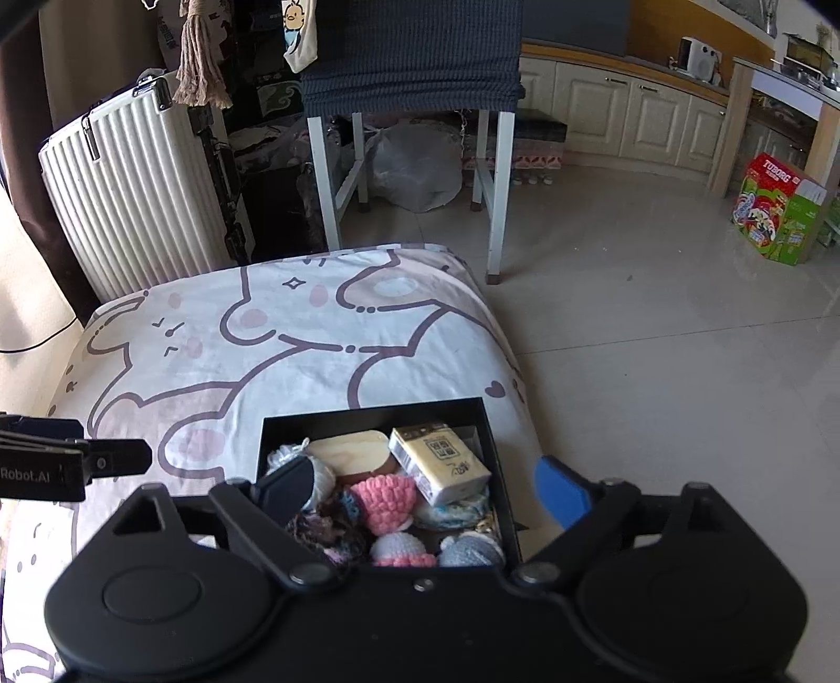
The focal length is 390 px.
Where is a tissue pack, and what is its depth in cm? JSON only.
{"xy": [441, 463], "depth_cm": 30.6}
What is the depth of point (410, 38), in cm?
45.5
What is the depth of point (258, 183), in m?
0.77
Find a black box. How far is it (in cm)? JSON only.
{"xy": [497, 480], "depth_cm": 30.4}
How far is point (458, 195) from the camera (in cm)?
112.5
